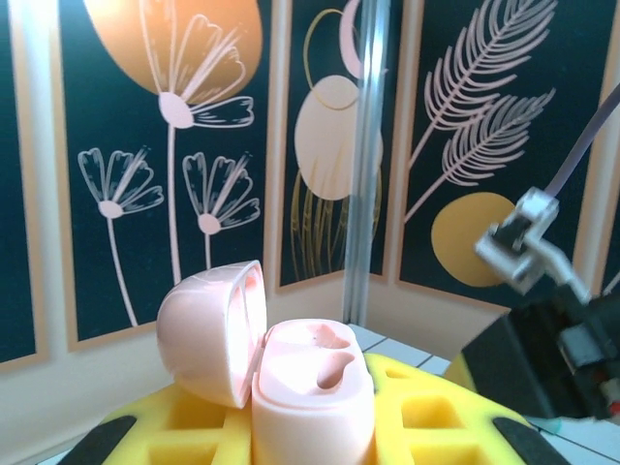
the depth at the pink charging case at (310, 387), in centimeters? Somewhere near 6.7 centimeters.
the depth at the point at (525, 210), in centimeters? Somewhere near 24.9 centimeters.
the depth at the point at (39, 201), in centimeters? Somewhere near 42.3 centimeters.
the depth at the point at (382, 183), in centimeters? Somewhere near 84.6 centimeters.
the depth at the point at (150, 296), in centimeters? Somewhere near 54.0 centimeters.
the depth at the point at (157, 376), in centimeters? Somewhere near 56.4 centimeters.
